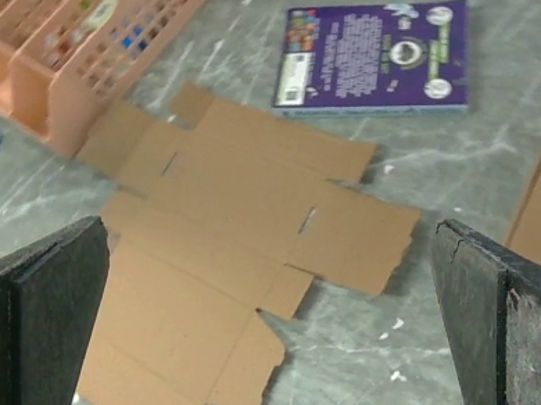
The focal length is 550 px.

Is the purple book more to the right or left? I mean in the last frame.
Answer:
right
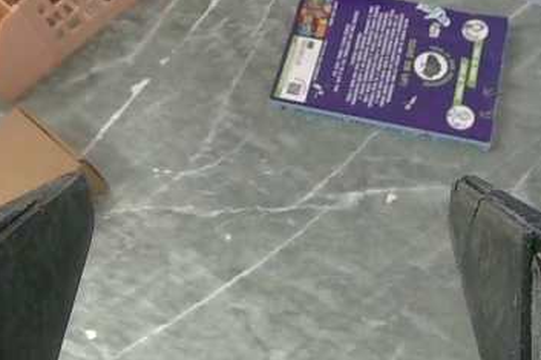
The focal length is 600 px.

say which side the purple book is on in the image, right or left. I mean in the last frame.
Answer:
right
